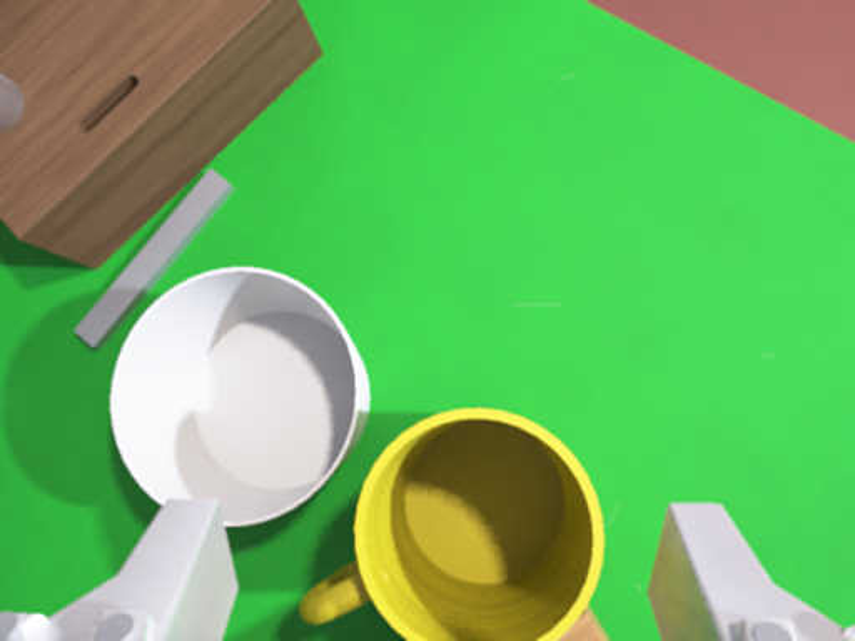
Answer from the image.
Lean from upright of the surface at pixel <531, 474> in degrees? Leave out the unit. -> 90
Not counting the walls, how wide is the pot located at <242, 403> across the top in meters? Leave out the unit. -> 0.099
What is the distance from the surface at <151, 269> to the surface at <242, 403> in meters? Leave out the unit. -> 0.082
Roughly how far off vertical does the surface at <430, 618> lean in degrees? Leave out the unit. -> 0
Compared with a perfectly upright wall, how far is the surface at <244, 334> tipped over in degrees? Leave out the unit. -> 89
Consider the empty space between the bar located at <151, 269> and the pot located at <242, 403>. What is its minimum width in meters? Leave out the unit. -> 0.045
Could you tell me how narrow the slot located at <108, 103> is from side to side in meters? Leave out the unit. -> 0.007
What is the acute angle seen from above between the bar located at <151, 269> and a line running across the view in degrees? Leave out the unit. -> 51
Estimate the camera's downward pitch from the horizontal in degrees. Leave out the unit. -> 79
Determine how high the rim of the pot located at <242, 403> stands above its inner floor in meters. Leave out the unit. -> 0.057
